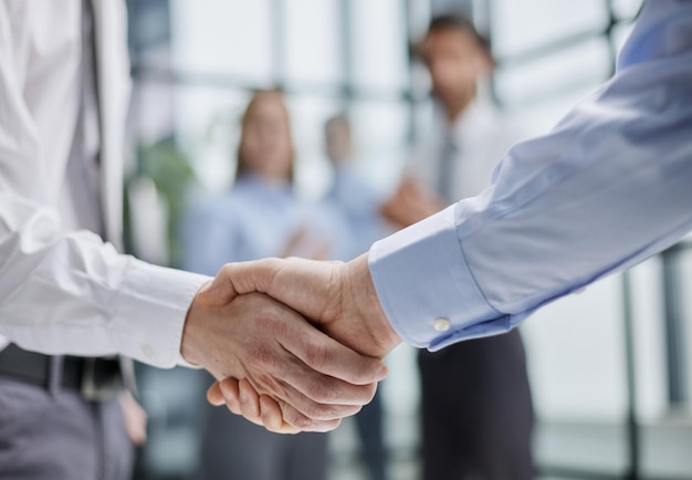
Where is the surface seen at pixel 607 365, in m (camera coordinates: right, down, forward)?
(1.37, 0.66, 4.07)

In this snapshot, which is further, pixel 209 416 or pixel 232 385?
pixel 209 416

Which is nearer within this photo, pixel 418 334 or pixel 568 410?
pixel 418 334

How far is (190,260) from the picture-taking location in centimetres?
305

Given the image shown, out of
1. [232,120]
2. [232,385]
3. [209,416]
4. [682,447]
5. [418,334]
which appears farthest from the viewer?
[232,120]

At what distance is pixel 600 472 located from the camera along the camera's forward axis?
4074 millimetres

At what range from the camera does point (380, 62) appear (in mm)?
5273

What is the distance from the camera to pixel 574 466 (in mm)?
4285

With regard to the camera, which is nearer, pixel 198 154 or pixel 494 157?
pixel 494 157

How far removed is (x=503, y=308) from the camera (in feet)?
3.40

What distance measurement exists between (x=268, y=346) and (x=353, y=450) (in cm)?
393

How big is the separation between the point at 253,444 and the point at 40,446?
59.4 inches

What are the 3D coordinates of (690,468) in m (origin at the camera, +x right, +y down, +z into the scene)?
(1.67, 1.11, 3.76)

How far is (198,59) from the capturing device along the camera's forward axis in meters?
4.66

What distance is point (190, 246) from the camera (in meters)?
3.11

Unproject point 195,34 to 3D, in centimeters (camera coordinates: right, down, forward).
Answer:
(-91, -123, 467)

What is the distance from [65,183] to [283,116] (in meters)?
1.88

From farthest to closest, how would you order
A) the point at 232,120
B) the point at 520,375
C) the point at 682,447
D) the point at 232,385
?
the point at 232,120 → the point at 682,447 → the point at 520,375 → the point at 232,385

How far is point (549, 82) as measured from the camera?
4.34 metres

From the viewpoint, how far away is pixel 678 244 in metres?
3.56

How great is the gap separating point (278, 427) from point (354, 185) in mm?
2978

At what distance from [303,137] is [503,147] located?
7.95 feet

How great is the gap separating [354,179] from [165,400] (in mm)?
1715
